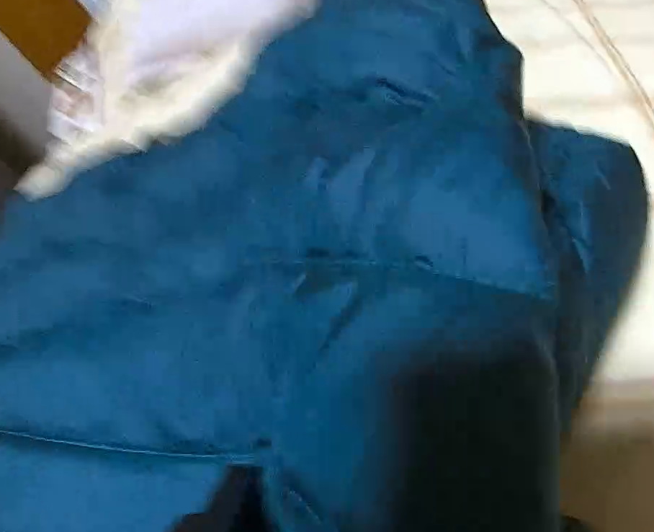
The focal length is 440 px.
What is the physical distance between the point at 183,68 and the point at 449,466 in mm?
833

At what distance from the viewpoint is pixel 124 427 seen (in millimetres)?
144

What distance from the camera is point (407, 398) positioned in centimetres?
8.2

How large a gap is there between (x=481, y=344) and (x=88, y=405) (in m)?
0.152

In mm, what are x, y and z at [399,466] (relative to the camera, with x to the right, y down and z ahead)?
(13, 37, 75)

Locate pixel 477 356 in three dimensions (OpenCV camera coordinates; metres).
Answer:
(0.030, 0.017, 0.082)

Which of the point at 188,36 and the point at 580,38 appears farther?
the point at 188,36

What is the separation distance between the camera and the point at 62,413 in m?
0.159

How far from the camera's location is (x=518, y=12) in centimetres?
33.9

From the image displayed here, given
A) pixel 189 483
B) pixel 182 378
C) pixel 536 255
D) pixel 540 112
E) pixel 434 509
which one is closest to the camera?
pixel 434 509

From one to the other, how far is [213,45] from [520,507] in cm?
79.9

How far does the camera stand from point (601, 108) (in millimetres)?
218

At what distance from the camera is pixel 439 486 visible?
2.73 inches

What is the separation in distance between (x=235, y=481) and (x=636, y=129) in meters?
0.256

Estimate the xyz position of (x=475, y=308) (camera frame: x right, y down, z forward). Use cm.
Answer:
(3.1, 0.9, 9.0)

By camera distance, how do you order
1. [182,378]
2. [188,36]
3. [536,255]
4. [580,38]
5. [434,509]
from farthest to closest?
1. [188,36]
2. [580,38]
3. [182,378]
4. [536,255]
5. [434,509]

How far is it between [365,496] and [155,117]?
2.104 ft

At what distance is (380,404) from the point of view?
0.276ft

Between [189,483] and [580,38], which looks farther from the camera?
[580,38]

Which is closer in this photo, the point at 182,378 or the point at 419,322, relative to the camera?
the point at 419,322

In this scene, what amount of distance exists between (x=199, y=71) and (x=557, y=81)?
56.7 cm

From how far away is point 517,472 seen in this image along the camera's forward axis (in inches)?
2.70

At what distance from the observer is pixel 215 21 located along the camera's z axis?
2.191ft
